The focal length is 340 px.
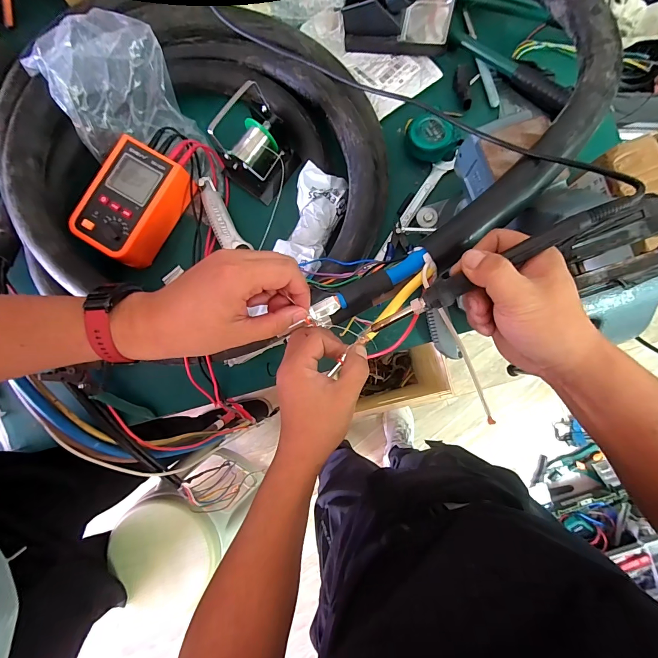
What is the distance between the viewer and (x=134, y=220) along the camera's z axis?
18.67 inches

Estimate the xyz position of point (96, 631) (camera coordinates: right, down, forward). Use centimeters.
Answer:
(-100.4, 131.0, 141.9)

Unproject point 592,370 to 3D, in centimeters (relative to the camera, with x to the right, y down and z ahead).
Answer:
(18.8, 3.0, 24.4)

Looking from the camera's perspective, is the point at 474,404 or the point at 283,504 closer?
the point at 283,504

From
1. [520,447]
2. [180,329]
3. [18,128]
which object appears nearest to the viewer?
[180,329]

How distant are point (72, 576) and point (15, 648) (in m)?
0.128

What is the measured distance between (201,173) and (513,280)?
491 millimetres

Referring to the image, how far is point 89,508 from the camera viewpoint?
1.822 feet

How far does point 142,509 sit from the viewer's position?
2.834 feet

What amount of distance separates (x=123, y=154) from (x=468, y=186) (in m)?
0.472

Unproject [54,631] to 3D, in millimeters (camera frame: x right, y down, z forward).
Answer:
(-406, 449, 486)

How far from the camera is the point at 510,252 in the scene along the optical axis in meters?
0.266

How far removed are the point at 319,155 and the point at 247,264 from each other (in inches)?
11.75

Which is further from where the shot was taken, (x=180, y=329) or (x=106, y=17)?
(x=106, y=17)

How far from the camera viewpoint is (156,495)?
89.3 centimetres

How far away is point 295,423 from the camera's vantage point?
28.4cm

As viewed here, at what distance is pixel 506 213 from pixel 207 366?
1.221 ft

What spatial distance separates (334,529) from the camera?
0.488 metres

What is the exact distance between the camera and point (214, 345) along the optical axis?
289 millimetres

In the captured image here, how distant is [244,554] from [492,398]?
1278 mm

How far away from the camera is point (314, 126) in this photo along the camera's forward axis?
0.500m

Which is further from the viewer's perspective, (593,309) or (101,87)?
(101,87)

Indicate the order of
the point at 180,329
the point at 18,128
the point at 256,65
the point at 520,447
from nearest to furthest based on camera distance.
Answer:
1. the point at 180,329
2. the point at 18,128
3. the point at 256,65
4. the point at 520,447
